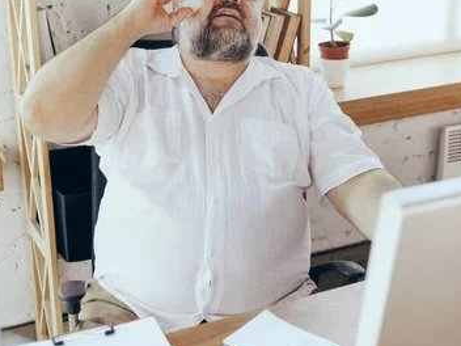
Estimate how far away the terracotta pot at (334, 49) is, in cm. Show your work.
Edge pixels: (319, 50), (349, 49)
True size ≈ 10.4 cm
Size in the image = √((349 − 319)² + (50 − 49)²) = 30 px
Focal length ≈ 800 px
Distance = focal length × true size / size in the image = 800 × 10.4 / 30 = 277.3 cm
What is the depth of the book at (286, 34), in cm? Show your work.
Edge pixels: (284, 9), (280, 61)
True size ≈ 15.3 cm
Size in the image = √((284 − 280)² + (61 − 9)²) = 52 px
Distance = focal length × true size / size in the image = 800 × 15.3 / 52 = 235.4 cm
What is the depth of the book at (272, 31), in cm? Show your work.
Edge pixels: (273, 11), (272, 57)
True size ≈ 13.7 cm
Size in the image = √((273 − 272)² + (57 − 11)²) = 46 px
Distance = focal length × true size / size in the image = 800 × 13.7 / 46 = 238.3 cm
